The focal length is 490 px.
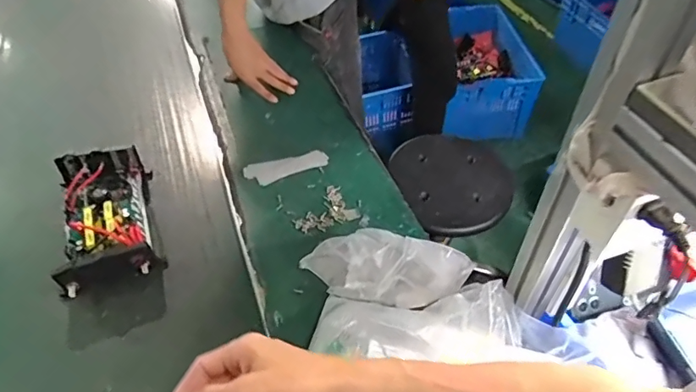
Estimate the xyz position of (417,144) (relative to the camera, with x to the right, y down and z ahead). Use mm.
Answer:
(177, -133, 1247)

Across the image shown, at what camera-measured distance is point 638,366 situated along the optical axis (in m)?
0.545

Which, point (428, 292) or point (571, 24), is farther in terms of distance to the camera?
point (571, 24)

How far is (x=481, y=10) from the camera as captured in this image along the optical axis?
79.17 inches

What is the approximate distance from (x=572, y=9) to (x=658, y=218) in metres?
2.129

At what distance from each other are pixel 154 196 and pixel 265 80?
0.337m

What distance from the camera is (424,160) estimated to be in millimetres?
1237

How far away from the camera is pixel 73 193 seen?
34.46 inches

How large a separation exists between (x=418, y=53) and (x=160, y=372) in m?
1.272

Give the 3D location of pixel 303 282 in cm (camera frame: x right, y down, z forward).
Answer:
(-6.8, 13.2, 75.6)

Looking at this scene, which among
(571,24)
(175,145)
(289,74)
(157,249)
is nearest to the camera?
(157,249)

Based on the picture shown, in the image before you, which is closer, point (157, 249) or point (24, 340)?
point (157, 249)

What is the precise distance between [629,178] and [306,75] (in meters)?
0.817

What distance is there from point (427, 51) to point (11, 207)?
1.224 meters

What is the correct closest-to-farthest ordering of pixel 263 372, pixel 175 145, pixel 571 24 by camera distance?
pixel 263 372 < pixel 175 145 < pixel 571 24

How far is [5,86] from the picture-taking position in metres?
1.129

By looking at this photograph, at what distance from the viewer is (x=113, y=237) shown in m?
0.757

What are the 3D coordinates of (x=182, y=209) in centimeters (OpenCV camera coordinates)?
(-29.1, 2.3, 87.3)

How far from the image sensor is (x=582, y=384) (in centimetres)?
36.9

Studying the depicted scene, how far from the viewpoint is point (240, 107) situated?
1040 mm

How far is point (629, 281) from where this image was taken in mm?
487

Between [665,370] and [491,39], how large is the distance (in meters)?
1.730
